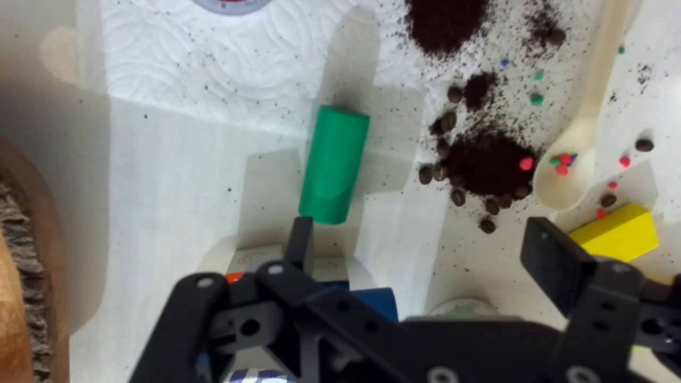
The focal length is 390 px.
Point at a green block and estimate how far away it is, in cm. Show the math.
Pixel: (334, 165)
Edge pixels: (319, 223), (345, 111)
Size in pixels = sqrt((345 - 319)**2 + (223 - 111)**2) = 115 px
Physical size ~ 6.0 cm
Depth = focal length * physical size / size in pixels = 390 * 6.0 / 115 = 20.3 cm
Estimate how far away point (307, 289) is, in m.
0.107
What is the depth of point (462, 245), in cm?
25.1
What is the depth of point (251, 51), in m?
0.206
